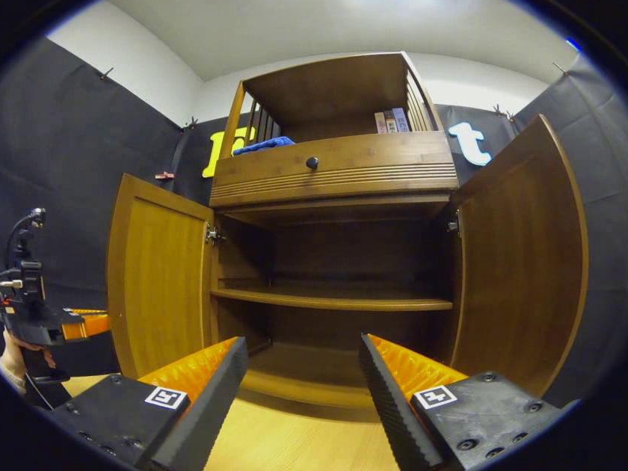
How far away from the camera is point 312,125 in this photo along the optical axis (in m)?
0.98

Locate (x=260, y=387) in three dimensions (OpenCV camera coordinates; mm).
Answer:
(-123, 416, 459)

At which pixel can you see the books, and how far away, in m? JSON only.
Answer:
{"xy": [390, 121], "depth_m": 0.710}

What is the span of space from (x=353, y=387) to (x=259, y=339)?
0.36 metres

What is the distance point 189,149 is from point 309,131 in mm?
692

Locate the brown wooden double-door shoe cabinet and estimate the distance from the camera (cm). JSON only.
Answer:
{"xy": [339, 256], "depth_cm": 76.9}

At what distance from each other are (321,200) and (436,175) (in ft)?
0.77

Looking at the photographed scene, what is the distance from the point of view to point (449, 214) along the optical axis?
42.2 cm

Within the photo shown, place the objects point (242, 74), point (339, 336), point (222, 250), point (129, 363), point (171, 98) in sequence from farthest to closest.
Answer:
point (242, 74), point (171, 98), point (339, 336), point (222, 250), point (129, 363)

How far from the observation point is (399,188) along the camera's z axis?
41.8cm

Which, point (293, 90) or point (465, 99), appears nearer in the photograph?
point (293, 90)

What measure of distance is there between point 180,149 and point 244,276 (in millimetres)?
1008

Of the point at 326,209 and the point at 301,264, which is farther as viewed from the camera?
the point at 301,264

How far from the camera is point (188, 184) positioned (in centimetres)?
106.4

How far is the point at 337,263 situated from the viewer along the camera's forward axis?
0.76 metres

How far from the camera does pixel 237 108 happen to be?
0.68 m

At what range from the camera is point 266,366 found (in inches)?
24.00

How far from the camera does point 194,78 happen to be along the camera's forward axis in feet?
5.65

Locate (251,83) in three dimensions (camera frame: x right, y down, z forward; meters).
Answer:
(-0.225, -0.643, 0.704)
